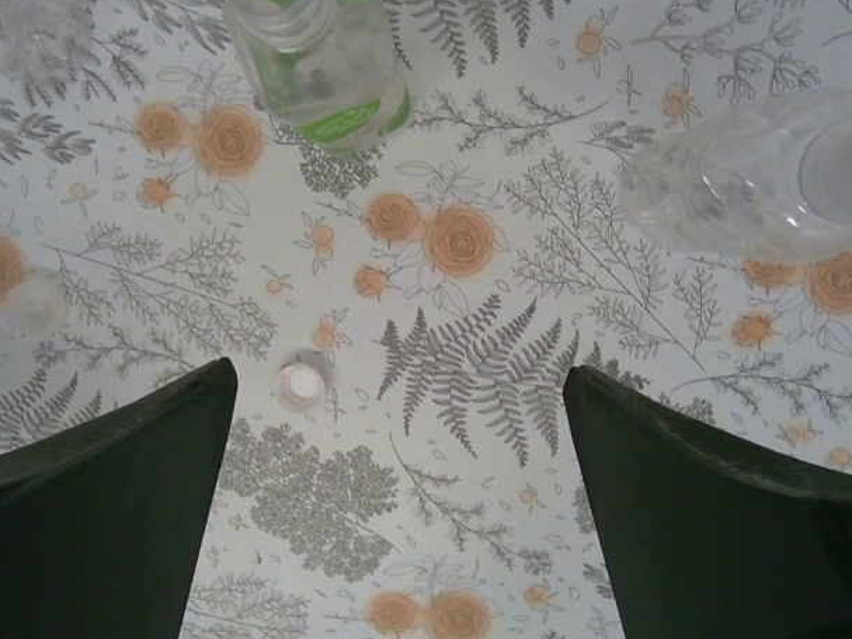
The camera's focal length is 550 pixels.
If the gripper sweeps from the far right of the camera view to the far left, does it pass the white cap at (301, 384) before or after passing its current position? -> After
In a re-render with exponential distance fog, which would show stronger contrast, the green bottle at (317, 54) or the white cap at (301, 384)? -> The green bottle
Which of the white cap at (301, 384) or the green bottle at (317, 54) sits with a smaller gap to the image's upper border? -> The green bottle
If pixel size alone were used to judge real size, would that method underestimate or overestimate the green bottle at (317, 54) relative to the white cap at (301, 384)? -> Overestimate
